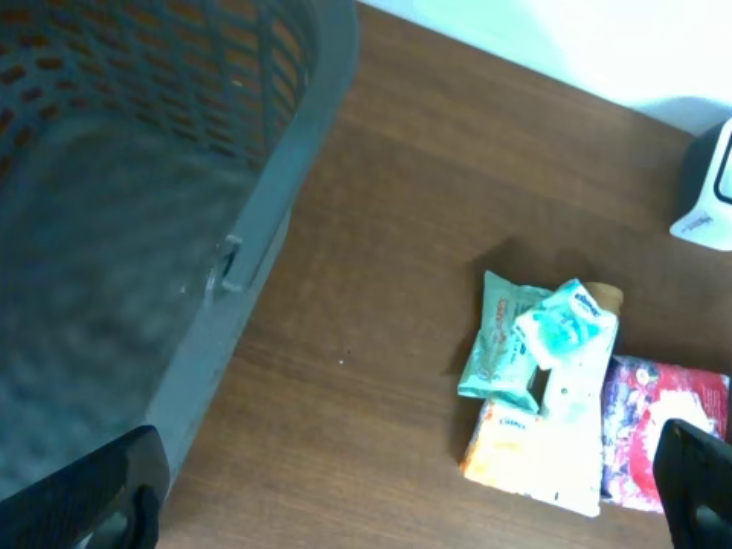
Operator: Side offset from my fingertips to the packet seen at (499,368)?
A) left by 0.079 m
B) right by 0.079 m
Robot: B)
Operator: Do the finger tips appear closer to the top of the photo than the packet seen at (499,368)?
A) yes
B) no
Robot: B)
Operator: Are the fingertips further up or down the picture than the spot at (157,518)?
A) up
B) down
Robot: A)
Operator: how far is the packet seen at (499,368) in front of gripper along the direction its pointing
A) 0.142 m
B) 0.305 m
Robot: B)
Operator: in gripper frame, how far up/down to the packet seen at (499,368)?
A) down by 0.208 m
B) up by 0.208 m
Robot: A)
